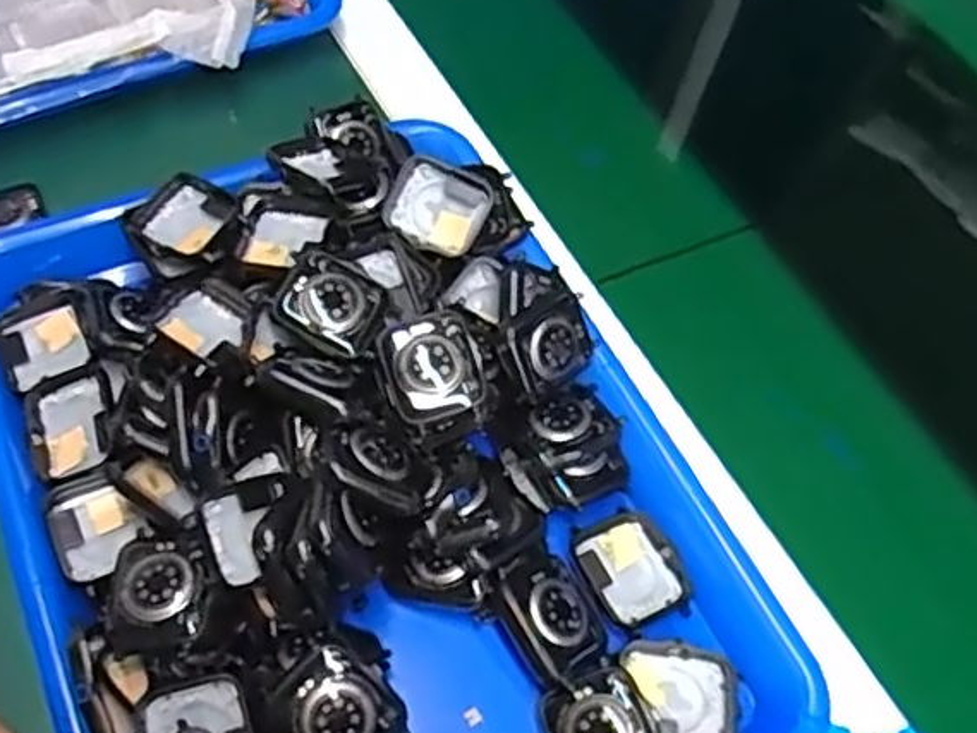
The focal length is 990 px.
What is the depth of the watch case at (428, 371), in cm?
37.6
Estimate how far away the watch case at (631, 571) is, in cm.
39.0
